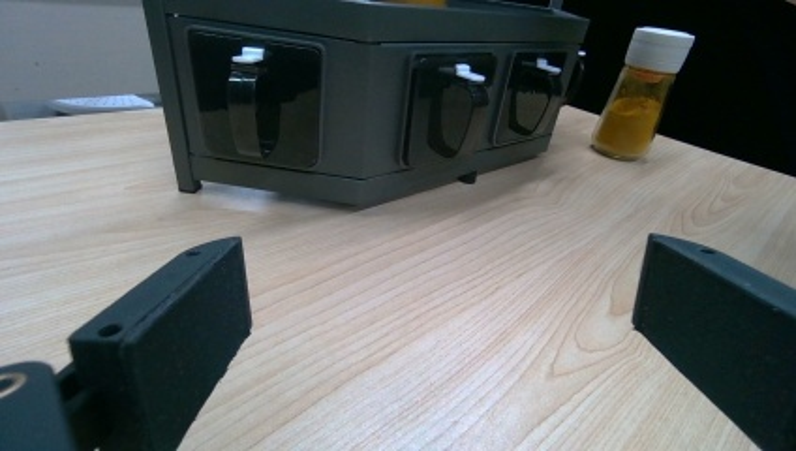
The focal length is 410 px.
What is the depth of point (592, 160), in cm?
52.3
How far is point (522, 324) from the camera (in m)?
0.26
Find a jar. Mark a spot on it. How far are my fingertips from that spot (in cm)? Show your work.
Where the fingertips would meet: at (432, 253), depth ≈ 11.4 cm
Jar: at (644, 91), depth ≈ 48.2 cm
Forward = object depth − fingertip depth = 48.2 − 11.4 = 36.8 cm
Right of the fingertips ≈ 28.4 cm
Down from the fingertips ≈ -16.9 cm
Total distance = √(forward² + right² + down²) = √(36.8² + 28.4² + (-16.9)²) = 49.5 cm
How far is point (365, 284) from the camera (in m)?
0.27
